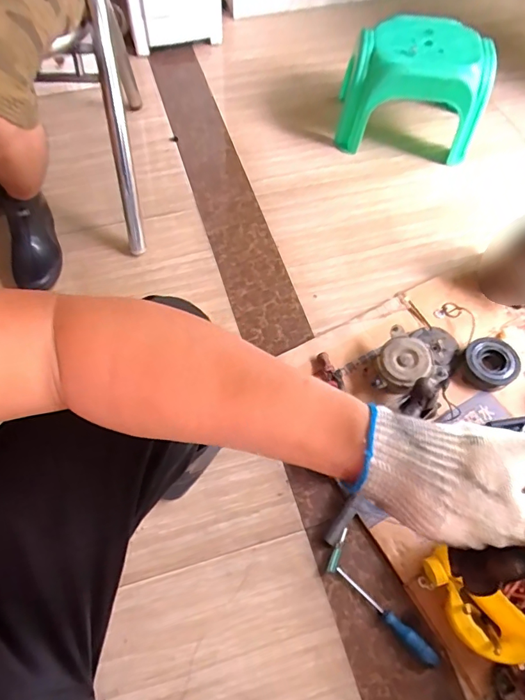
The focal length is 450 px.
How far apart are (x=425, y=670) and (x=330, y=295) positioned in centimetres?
72.6

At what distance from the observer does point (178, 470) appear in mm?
430

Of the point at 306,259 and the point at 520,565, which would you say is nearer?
the point at 520,565

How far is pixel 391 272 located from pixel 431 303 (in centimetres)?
12.7

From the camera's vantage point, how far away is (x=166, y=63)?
1531mm

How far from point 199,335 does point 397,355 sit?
25.90 inches

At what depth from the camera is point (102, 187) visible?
1139mm

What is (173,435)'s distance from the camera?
0.293 meters

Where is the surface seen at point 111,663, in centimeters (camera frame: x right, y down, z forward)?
(-23.0, 48.0, 66.1)

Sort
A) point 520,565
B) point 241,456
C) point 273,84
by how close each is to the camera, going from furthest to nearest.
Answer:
point 273,84, point 241,456, point 520,565

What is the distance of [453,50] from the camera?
4.078 ft

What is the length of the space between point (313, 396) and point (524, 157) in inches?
57.47

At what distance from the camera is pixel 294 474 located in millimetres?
821

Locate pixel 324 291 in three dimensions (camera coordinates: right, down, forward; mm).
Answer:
(144, -135, 1057)

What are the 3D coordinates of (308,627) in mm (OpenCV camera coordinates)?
(73, 441, 699)

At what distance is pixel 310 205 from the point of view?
1.196 m

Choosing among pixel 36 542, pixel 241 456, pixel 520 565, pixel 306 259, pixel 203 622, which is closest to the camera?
pixel 520 565

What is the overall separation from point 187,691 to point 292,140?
4.434ft

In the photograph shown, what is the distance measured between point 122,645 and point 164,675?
0.079 metres

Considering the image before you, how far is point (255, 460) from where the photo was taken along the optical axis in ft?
2.733

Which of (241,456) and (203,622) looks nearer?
(203,622)

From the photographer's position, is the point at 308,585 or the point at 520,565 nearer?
the point at 520,565

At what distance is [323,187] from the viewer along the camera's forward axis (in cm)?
125.3
